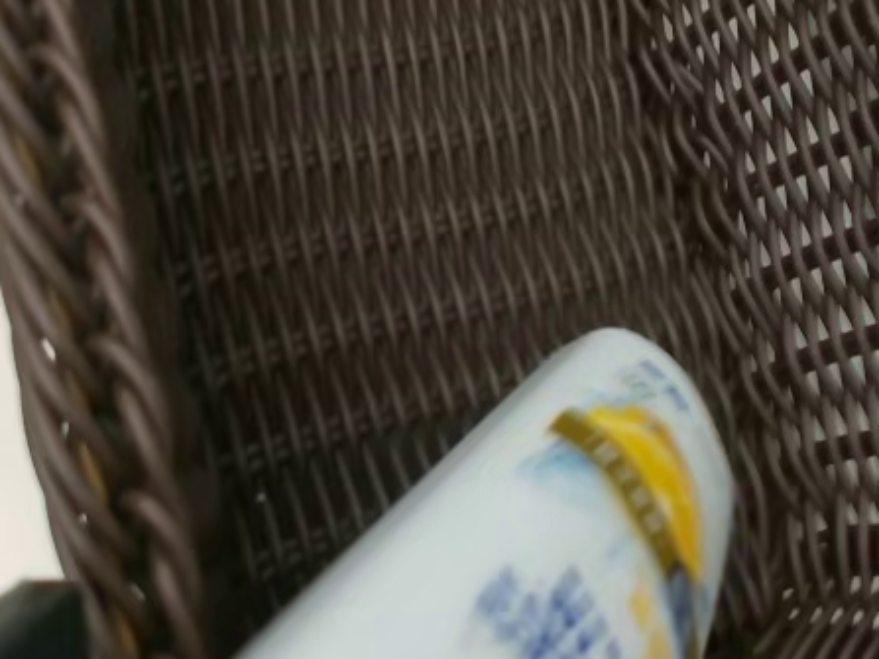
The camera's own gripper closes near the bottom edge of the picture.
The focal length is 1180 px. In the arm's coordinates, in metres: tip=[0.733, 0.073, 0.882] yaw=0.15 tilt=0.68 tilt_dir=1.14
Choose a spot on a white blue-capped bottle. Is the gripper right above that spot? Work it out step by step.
White blue-capped bottle: pixel (529, 567)
Where the gripper would land: (410, 616)
Gap right in the image ≈ 0.023 m
Gap up in the image ≈ 0.006 m
Image right, in the arm's axes = (cos(yaw), sin(yaw)) = (cos(0.15), sin(0.15)) = (0.989, 0.149)
Image up, in the arm's axes = (-sin(yaw), cos(yaw)) = (-0.149, 0.989)
Move = gap right · image right + gap up · image up = 0.023 · (0.989, 0.149) + 0.006 · (-0.149, 0.989) = (0.022, 0.009) m
New position = tip + move = (0.733, 0.073) + (0.022, 0.009) = (0.755, 0.082) m
Distance to move = √(0.022² + 0.009²) = 0.024 m
Lined up (within 0.02 m)? 0.024 ≥ 0.02, so no
